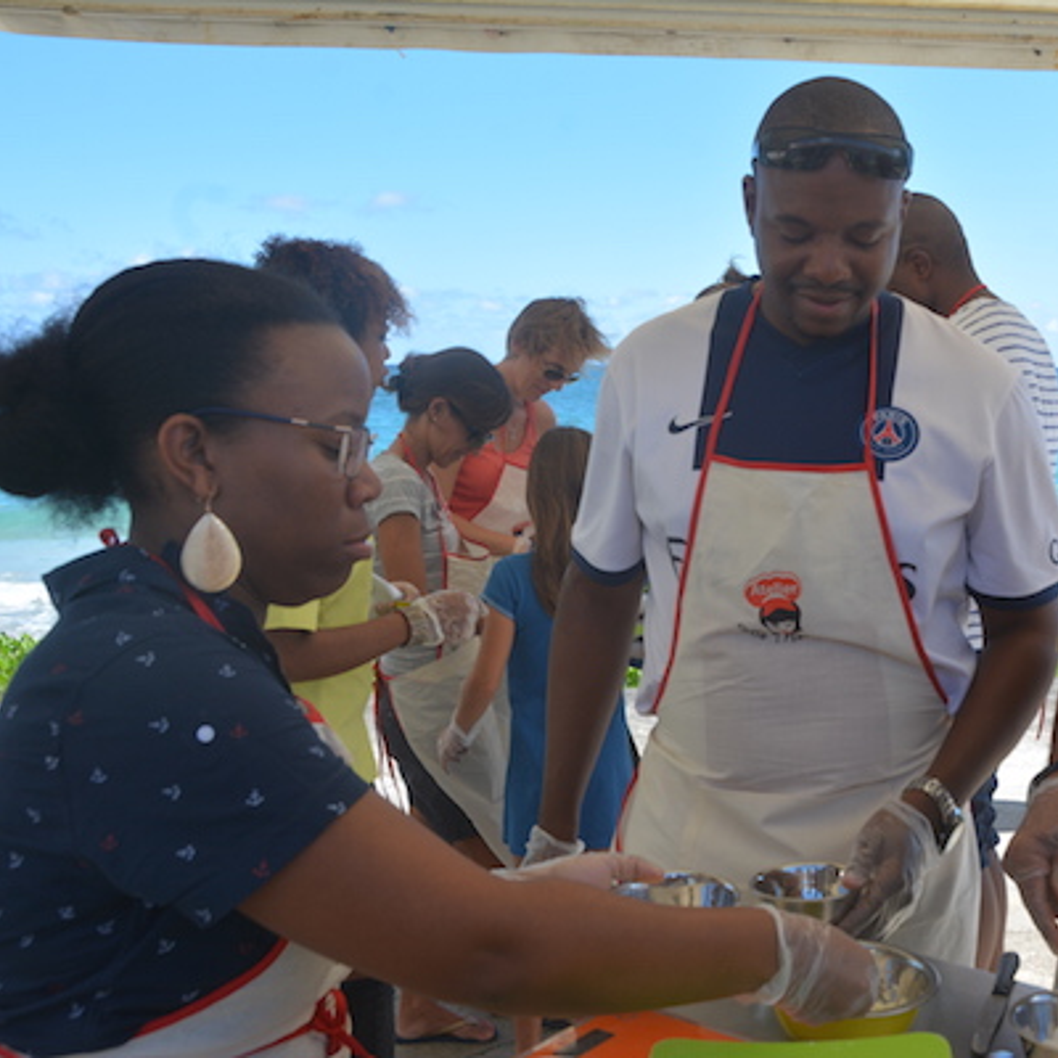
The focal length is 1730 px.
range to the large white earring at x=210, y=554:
46.9 in.
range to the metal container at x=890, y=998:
54.8 in.
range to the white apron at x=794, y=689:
62.9 in.
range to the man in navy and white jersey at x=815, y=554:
62.0 in.
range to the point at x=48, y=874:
45.1 in.
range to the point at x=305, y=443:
48.9 in.
